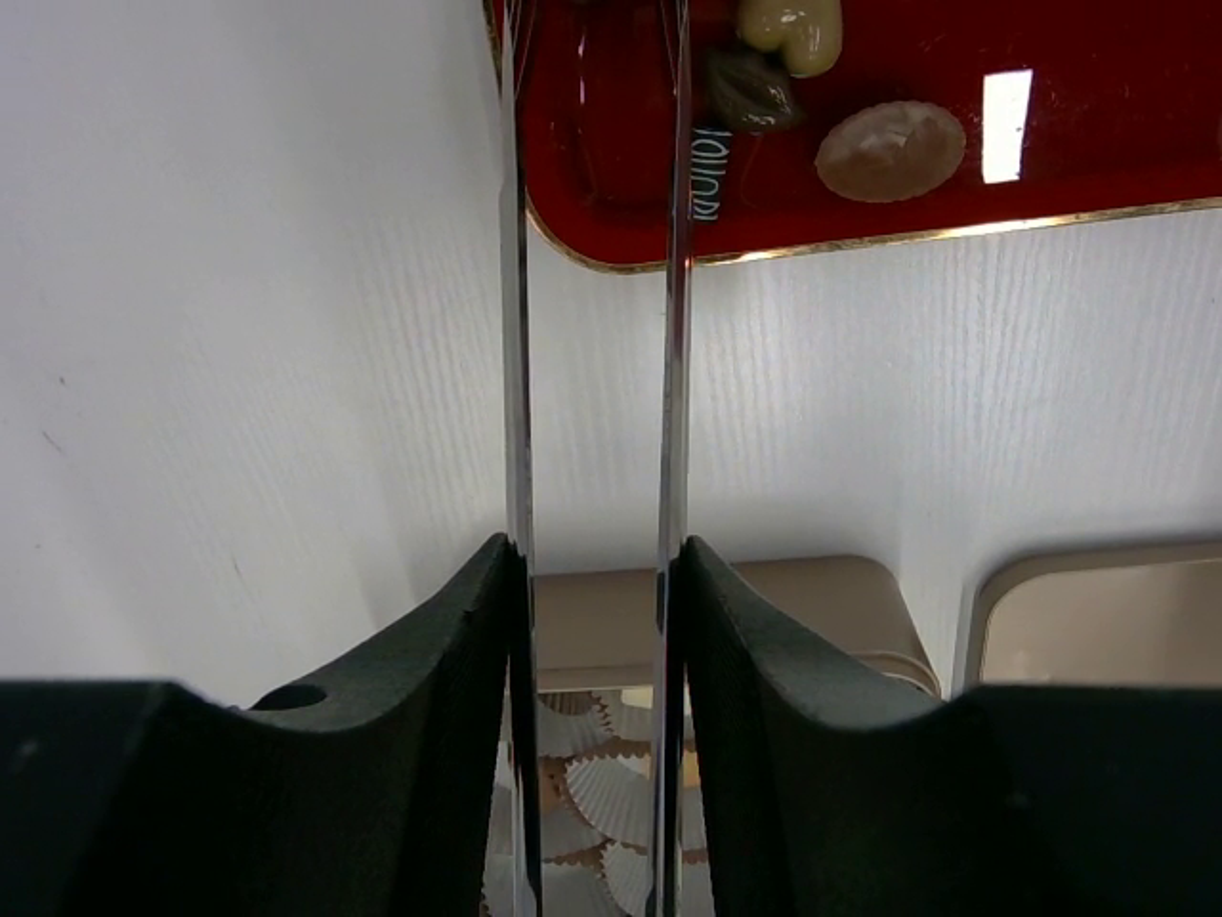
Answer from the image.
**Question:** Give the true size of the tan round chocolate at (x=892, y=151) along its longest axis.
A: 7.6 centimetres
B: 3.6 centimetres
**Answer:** B

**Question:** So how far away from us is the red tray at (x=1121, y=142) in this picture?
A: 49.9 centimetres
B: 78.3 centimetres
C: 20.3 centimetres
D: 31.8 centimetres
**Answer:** C

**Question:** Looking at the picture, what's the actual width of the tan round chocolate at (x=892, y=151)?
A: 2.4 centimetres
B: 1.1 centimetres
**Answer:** A

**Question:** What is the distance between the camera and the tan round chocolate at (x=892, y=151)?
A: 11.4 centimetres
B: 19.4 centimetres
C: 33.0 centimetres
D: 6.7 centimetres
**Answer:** B

